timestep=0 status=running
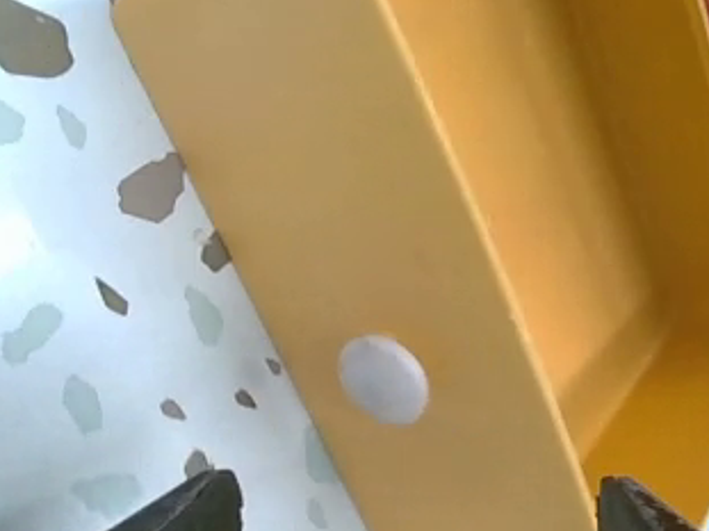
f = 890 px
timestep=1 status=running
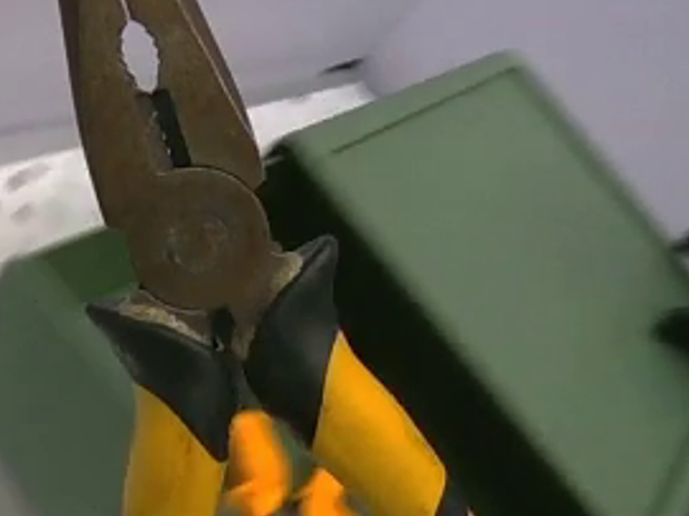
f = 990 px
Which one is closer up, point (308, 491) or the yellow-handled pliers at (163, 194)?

the yellow-handled pliers at (163, 194)

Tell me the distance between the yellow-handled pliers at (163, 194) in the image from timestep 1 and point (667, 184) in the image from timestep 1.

around 776 millimetres

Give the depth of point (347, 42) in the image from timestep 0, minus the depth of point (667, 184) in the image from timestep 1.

-683 millimetres

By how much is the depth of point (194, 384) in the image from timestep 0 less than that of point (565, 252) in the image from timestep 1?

216 millimetres

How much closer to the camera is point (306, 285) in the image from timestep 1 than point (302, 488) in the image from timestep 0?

85 millimetres

